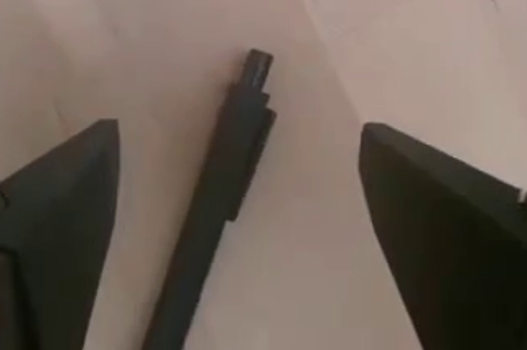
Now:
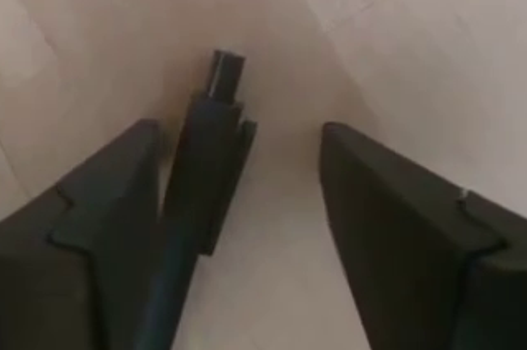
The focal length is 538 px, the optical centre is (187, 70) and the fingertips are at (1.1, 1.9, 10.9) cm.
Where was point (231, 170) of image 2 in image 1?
[255, 150]
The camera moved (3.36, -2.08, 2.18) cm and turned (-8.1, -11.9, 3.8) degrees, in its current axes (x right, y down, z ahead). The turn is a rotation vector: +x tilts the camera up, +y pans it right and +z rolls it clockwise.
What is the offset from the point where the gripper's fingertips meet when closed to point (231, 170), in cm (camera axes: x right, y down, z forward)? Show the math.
In image 1: (255, 150)
Lens distortion: small
With the camera's turn undone = (255, 150) rotated by (8.1, 11.9, -3.8) degrees = (375, 67)
Disparity in x = 375 − 231 = 144 px
Pixels from centre = 375 − 187 = 188 px
Depth = (focal length × move right − pixels from centre × move ahead) / disparity = (538 × 3.36 − 188 × 2.18) / 144 = (1807.68 − 409.84) / 144 = 1397.84 / 144 = 9.7 cm
Right of the camera = (x − centre x) × depth / focal length = (231 − 187) × 9.7 / 538 = 0.8 cm
Down from the camera = (y − centre y) × depth / focal length = (170 − 70) × 9.7 / 538 = 1.8 cm
From the fingertips = (right, down, depth) − fingertips = (0.8, 1.8, 9.7) − (1.1, 1.9, 10.9) = (-0.3, -0.1, -1.2) cm
If I closed now, would that point be between the fingertips? yes
